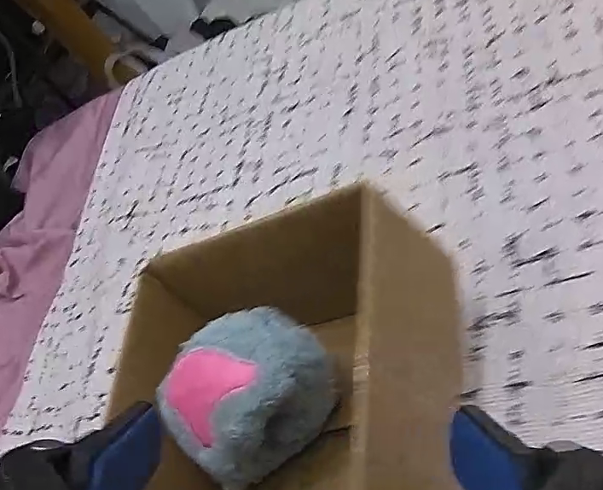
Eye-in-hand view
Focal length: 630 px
Along the viewing direction, how far away is the surface at (584, 100)? Answer: I'd say 0.373 m.
How much extra distance from the camera does the surface at (406, 78) have compared with the surface at (451, 227)? Answer: 0.109 m.
Can you estimate how far the patterned sheet at (583, 22) is from the surface at (254, 483)? Answer: I get 0.379 m.
